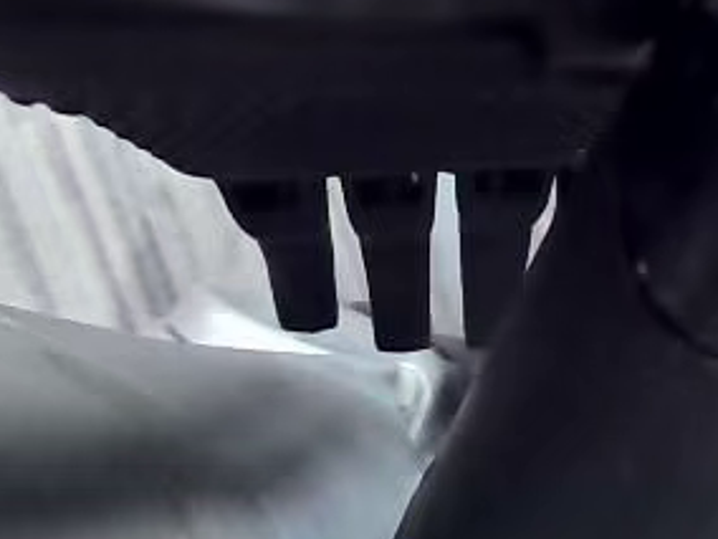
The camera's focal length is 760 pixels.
For the surface at (228, 142) and the surface at (570, 320), whose distance to the camera is larger?

surface at (228, 142)

depth check: the surface at (468, 150) vs the surface at (200, 256), which is farther

surface at (200, 256)

How far does the surface at (31, 208) lie from the point of view of this shot? Give it in mm.

668

What is the distance between the camera and the surface at (233, 127)? Give it in mm.

79

Camera distance of the surface at (203, 117)? Give it in mm.

78

